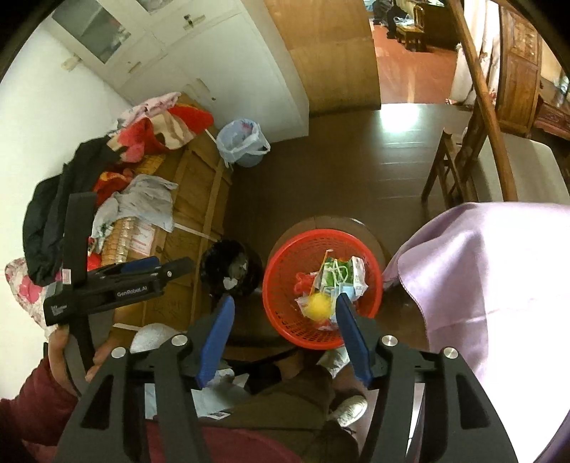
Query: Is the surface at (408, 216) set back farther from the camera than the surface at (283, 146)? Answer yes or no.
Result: no
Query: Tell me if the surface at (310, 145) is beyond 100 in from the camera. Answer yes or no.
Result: no
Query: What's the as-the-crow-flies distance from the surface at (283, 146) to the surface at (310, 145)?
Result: 6.8 in
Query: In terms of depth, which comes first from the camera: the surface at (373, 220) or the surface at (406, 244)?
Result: the surface at (406, 244)
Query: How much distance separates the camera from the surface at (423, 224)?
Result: 32.9 in
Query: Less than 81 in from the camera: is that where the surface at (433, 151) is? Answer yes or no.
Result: yes
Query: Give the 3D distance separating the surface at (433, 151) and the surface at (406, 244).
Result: 41.4 in
